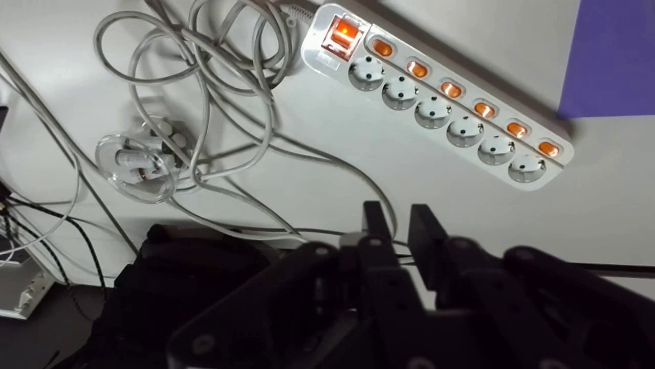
What's the grasp width for the power strip at 440,100 (cm)?
8.1 centimetres
Whats the length of the power strip at 440,100
Use cm.
31.3 centimetres
Depth reading at the power strip at 440,100 (cm)?
41.0 centimetres
